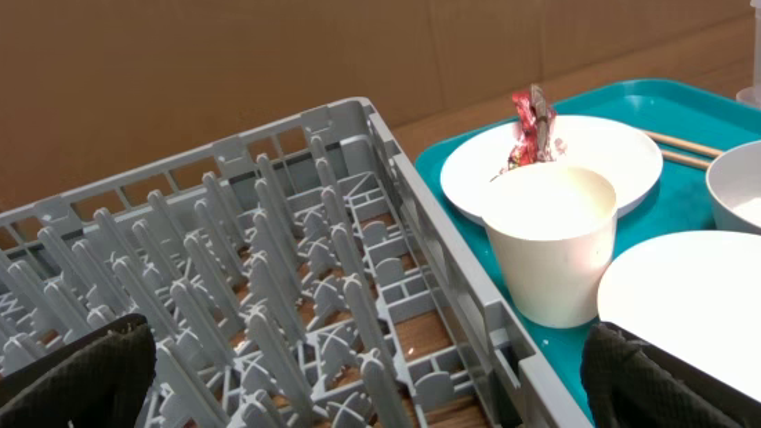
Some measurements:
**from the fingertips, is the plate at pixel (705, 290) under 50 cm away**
yes

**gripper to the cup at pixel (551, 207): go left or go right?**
The cup at pixel (551, 207)? right.

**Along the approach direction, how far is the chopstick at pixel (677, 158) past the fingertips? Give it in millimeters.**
284 mm more.

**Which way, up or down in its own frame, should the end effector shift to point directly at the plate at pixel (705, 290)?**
In the gripper's own frame, the vertical direction toward the plate at pixel (705, 290) is down.

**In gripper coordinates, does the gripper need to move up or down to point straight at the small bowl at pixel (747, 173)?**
It's down in the gripper's frame.

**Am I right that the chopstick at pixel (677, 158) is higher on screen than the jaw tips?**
Yes.

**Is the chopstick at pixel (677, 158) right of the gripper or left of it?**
The chopstick at pixel (677, 158)? right.

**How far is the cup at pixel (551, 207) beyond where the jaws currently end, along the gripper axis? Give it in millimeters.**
175 mm forward.

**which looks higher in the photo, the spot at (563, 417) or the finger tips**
The finger tips are higher in the photo.

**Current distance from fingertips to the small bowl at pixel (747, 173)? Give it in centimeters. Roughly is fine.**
The gap is 34 cm.

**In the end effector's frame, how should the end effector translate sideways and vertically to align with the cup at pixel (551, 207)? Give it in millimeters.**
The alignment correction needed for the cup at pixel (551, 207) in the tool frame is 114 mm right and 67 mm down.

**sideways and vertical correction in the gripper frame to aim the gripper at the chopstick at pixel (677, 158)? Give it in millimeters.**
Move the gripper 266 mm right and 79 mm down.

